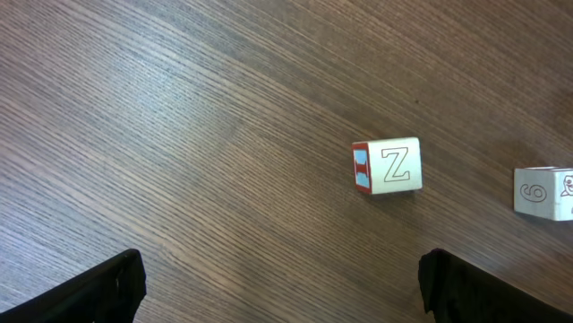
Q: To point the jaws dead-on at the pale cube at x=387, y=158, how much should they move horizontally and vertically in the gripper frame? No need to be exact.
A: right by 6 centimeters / up by 0 centimeters
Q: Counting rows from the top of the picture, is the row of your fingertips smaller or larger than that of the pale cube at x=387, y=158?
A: larger
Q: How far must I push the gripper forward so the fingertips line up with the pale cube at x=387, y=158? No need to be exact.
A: 8 centimeters
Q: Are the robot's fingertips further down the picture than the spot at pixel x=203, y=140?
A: yes
